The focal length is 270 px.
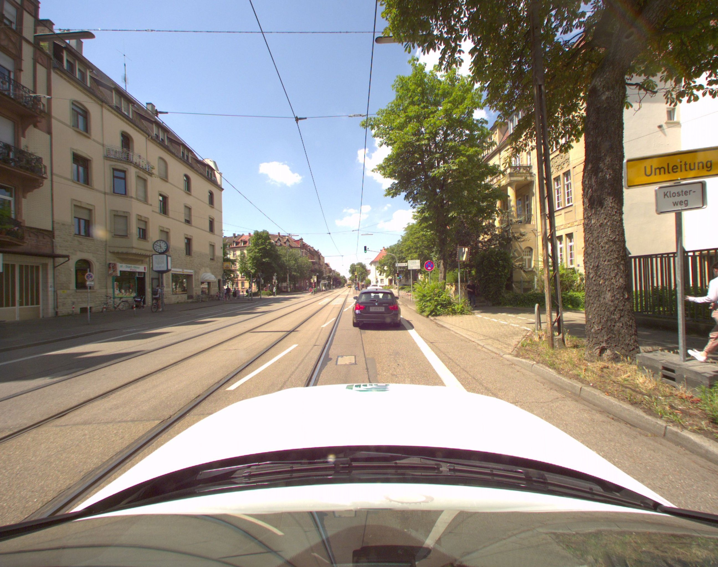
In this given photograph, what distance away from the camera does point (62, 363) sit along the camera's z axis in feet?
19.8

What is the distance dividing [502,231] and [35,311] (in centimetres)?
3099

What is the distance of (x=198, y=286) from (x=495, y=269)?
102 feet

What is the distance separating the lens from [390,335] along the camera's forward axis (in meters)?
8.23

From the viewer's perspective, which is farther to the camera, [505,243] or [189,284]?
[189,284]

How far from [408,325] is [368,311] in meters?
1.95

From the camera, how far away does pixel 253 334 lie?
8.87 meters

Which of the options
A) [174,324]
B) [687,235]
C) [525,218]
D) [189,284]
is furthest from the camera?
[189,284]

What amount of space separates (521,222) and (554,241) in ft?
64.4

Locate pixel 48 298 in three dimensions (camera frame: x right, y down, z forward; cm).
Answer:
(-1853, 95, 1576)

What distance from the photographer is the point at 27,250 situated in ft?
48.4

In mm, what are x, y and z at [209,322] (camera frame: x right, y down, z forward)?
(-7482, 1941, 13033)

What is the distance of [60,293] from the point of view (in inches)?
642

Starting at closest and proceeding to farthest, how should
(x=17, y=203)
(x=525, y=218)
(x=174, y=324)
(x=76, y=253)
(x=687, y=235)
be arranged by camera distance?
(x=174, y=324)
(x=17, y=203)
(x=687, y=235)
(x=76, y=253)
(x=525, y=218)

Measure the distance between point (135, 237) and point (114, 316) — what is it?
7117 millimetres

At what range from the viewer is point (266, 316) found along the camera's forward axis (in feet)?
47.9

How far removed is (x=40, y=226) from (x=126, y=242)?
4.88 meters

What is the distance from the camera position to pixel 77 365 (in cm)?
573

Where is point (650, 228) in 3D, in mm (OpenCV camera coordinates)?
(17159, -3163, 16076)

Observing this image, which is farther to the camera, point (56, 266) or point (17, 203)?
point (56, 266)

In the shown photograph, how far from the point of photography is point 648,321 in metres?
7.47

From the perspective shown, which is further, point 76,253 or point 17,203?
point 76,253

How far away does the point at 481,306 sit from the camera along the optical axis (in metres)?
15.7
